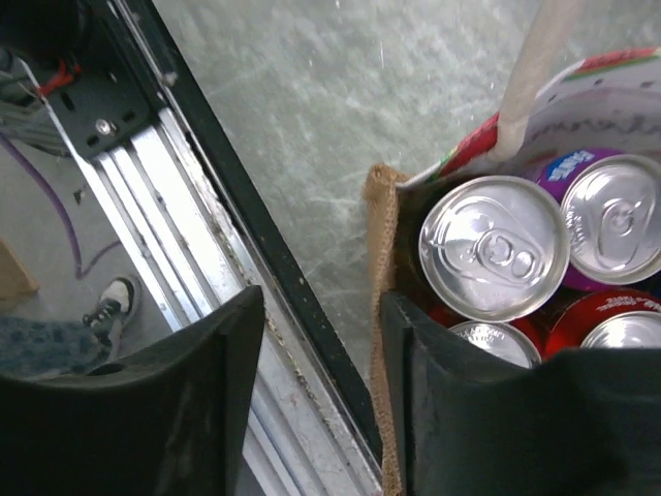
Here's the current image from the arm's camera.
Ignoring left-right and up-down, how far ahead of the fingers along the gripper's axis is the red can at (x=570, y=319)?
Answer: Around 0.9 cm forward.
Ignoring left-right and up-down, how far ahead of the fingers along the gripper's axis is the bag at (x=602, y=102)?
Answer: Around 8.2 cm forward.
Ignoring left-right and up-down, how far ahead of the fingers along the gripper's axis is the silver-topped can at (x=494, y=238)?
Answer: Around 1.2 cm forward.
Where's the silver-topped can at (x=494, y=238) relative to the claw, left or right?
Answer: That's right.
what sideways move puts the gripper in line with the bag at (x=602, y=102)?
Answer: Just about 12.2 cm to the right.
